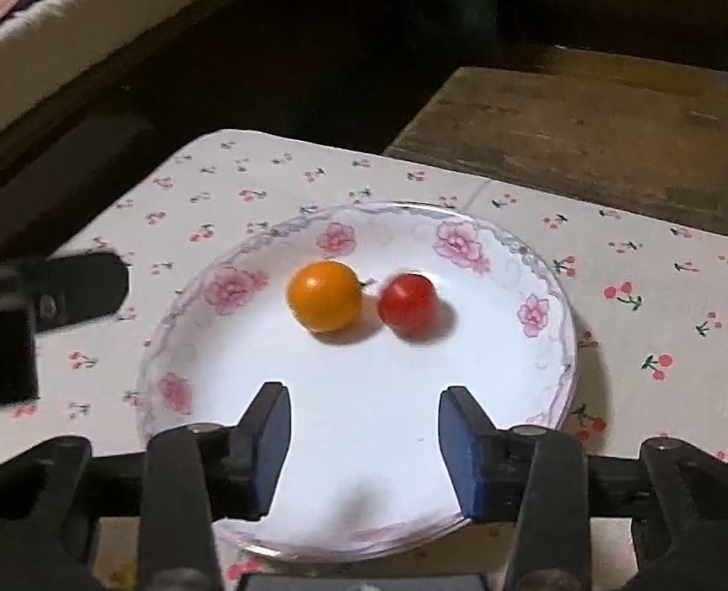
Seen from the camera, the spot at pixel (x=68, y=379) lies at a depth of 31.9 cm.
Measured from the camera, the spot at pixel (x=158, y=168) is 49.8 cm away.
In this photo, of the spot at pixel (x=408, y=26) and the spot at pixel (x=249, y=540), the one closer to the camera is the spot at pixel (x=249, y=540).
